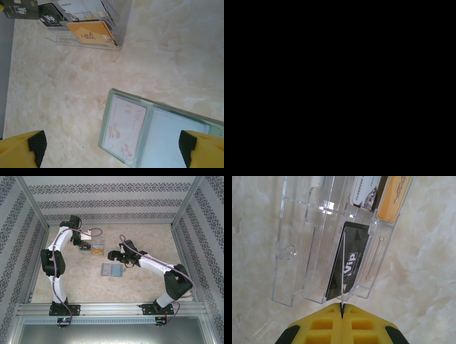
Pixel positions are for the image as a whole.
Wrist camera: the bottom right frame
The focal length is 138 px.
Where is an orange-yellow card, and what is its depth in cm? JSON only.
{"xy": [394, 197], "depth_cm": 14.8}
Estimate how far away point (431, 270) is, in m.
0.186
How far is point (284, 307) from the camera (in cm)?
27.0
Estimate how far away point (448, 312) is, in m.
0.195
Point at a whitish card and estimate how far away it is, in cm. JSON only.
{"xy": [366, 193], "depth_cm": 12.9}
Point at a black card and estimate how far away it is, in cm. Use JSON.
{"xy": [352, 246], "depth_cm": 14.7}
